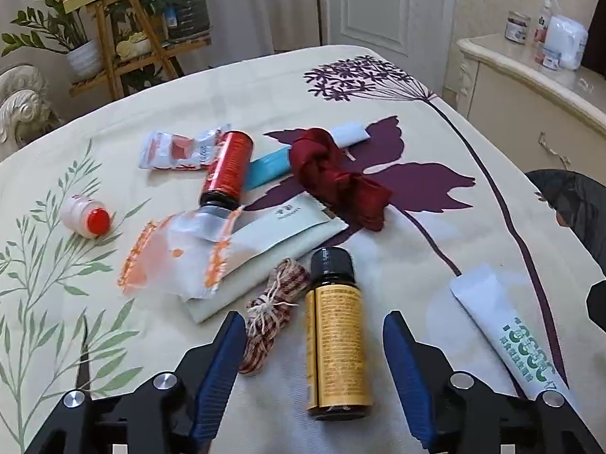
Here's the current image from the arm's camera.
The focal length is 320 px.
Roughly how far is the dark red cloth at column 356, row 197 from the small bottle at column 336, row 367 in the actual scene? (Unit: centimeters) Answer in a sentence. The dark red cloth at column 356, row 197 and the small bottle at column 336, row 367 sit about 8.9 centimeters from each other.
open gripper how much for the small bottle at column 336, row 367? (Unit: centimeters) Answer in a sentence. For the small bottle at column 336, row 367, the width is 2.0 centimeters.
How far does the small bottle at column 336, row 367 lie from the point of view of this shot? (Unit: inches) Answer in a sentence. From the lens, the small bottle at column 336, row 367 is about 3.9 inches away.
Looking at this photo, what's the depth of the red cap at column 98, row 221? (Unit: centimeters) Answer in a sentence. In this image, the depth of the red cap at column 98, row 221 is roughly 17.2 centimeters.
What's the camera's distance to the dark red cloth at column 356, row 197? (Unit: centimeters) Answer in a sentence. The dark red cloth at column 356, row 197 sits 16.2 centimeters from the camera.
